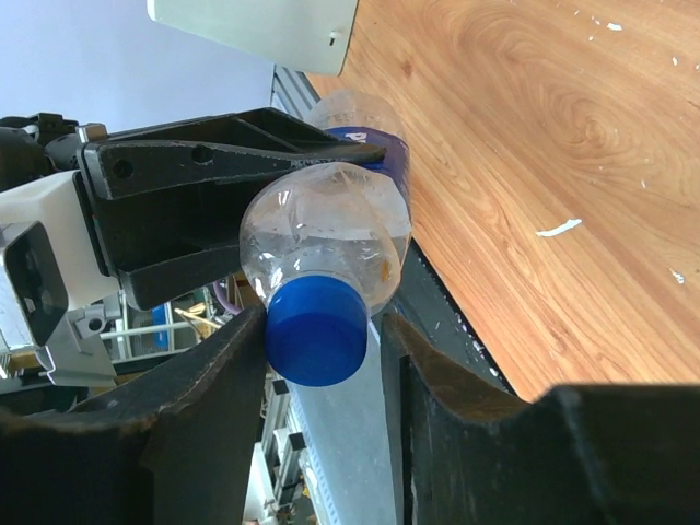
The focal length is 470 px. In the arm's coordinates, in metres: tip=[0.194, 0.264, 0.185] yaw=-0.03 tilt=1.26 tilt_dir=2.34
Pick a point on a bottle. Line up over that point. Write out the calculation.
Bottle: at (325, 226)
Going straight down, the gripper lands at: (666, 273)
Error right in the image ≈ -0.008 m
Error up in the image ≈ 0.028 m
Image right, in the arm's axes = (cos(yaw), sin(yaw)) = (cos(-0.03), sin(-0.03)) = (1.000, -0.030)
Image up, in the arm's axes = (-sin(yaw), cos(yaw)) = (0.030, 1.000)
Move = error right × image right + error up × image up = -0.008 × (1.000, -0.030) + 0.028 × (0.030, 1.000) = (-0.007, 0.028) m
Goal = tip + move = (0.194, 0.264) + (-0.007, 0.028) = (0.187, 0.292) m
Distance to move = √((-0.007)² + 0.028²) = 0.029 m
Lined up to begin with (within 0.02 m)? 0.029 ≥ 0.02, so no
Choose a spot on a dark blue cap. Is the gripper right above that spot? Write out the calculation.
Dark blue cap: at (318, 317)
Going straight down, the gripper lands at: (666, 273)
Error right in the image ≈ 0.024 m, ignoring height (the point only appears left of the landing spot because of the viewpoint)
Error up in the image ≈ 0.007 m, ignoring height (the point only appears below the landing spot because of the viewpoint)
Image right, in the arm's axes = (cos(yaw), sin(yaw)) = (cos(-0.03), sin(-0.03)) = (1.000, -0.030)
Image up, in the arm's axes = (-sin(yaw), cos(yaw)) = (0.030, 1.000)
Move = error right × image right + error up × image up = 0.024 × (1.000, -0.030) + 0.007 × (0.030, 1.000) = (0.024, 0.006) m
Goal = tip + move = (0.194, 0.264) + (0.024, 0.006) = (0.218, 0.270) m
Distance to move = √(0.024² + 0.006²) = 0.025 m
Lined up (within 0.02 m)? 0.025 ≥ 0.02, so no
